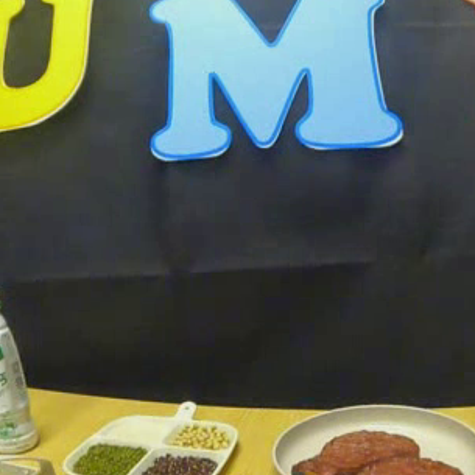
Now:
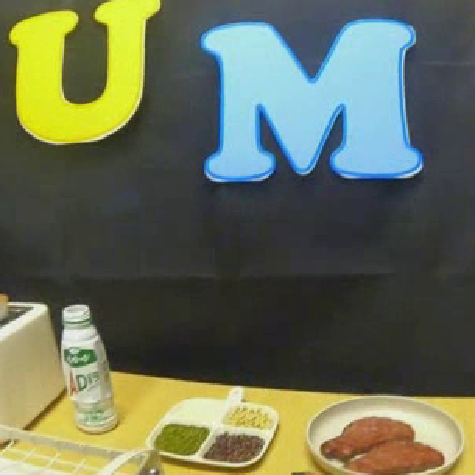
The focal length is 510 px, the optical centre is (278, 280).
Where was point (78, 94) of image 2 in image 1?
[19, 77]
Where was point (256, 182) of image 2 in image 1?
[210, 160]
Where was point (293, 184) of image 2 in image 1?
[253, 160]
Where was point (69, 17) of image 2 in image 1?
[16, 1]
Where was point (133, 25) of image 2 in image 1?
[79, 3]
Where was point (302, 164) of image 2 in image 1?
[263, 136]
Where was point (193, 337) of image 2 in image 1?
[142, 349]
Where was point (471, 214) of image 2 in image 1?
[462, 186]
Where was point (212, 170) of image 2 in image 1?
[160, 148]
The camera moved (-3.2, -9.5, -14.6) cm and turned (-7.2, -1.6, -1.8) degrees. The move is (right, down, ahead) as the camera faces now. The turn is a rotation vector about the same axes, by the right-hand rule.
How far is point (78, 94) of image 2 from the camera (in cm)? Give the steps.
Same point in image 1: (19, 77)
Lens distortion: too large to triangulate
Depth by eye ≈ 78.2 cm
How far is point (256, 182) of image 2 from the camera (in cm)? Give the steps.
Same point in image 1: (210, 160)
Lens distortion: too large to triangulate
Depth by eye ≈ 78.9 cm
